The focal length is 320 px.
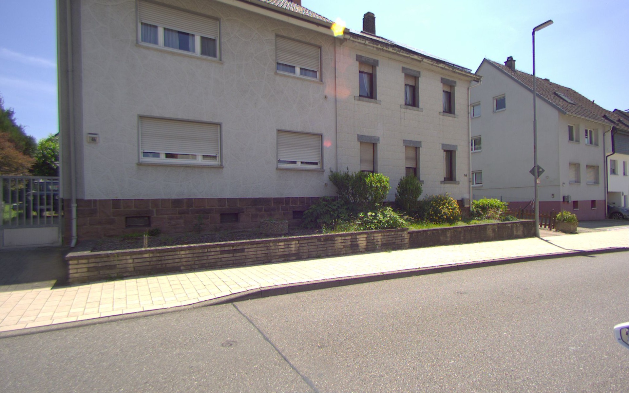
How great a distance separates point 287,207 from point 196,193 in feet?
9.74

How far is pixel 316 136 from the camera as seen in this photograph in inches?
463

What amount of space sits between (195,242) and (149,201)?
2.83 meters

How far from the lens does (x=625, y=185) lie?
1097 inches

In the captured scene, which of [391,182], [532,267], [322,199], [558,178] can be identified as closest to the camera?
[532,267]

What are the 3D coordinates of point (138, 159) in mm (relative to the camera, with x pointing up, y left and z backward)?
(1044, 4860, -8779)

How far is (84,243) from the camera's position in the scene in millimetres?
6776

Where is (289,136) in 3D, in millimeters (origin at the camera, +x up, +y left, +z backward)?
(2072, 941, -11160)

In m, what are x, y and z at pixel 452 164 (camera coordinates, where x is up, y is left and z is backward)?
(1.62, -6.59, -15.69)

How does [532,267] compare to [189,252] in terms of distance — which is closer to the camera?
[189,252]

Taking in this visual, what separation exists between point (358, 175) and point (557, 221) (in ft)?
36.4

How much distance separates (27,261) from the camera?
6462mm

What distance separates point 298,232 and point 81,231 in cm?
539

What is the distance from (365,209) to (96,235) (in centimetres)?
768

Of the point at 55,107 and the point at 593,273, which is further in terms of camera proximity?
the point at 55,107

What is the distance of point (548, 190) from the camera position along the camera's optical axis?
71.1 feet

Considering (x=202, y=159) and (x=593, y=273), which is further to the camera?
(x=202, y=159)

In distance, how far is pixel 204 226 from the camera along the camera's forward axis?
9.57 meters

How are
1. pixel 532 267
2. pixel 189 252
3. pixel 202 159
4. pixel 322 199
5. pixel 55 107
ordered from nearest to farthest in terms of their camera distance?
pixel 189 252 < pixel 532 267 < pixel 55 107 < pixel 202 159 < pixel 322 199

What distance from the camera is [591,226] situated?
16.7 metres

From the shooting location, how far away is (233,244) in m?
6.72

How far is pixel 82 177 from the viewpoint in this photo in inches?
317

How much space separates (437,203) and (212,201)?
784cm
